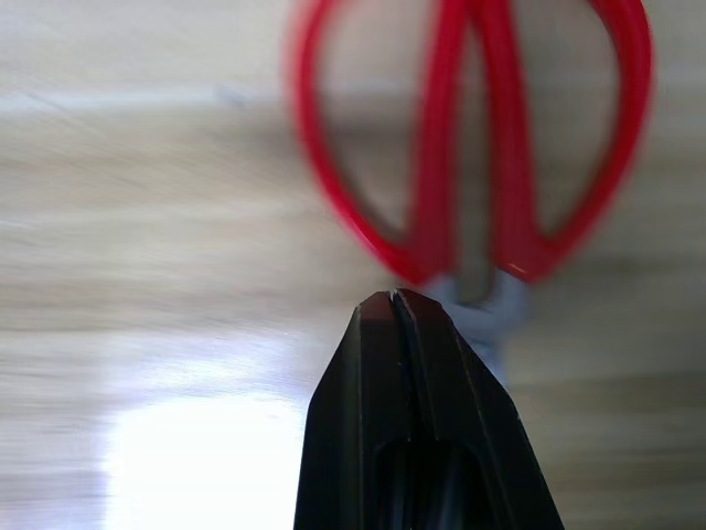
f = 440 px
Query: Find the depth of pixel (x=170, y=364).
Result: approx. 4.5 inches
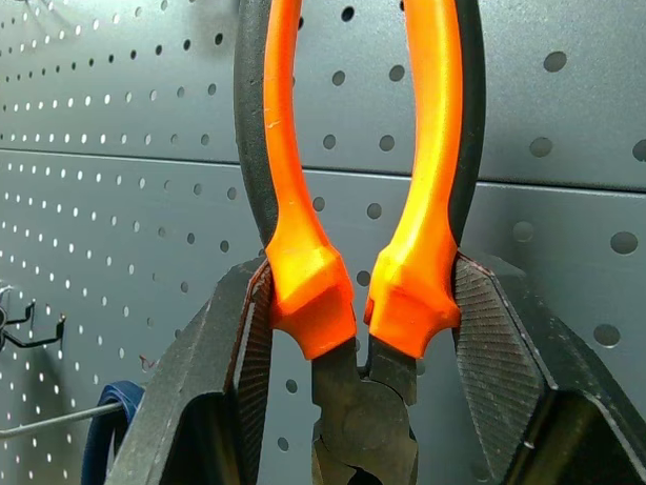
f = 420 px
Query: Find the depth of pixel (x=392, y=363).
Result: approx. 3.5 inches
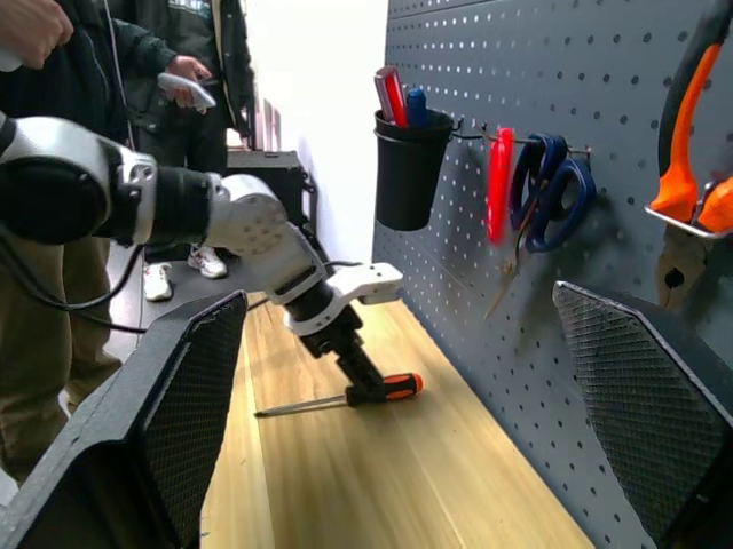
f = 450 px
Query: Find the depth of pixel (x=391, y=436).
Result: approx. 17.1 inches
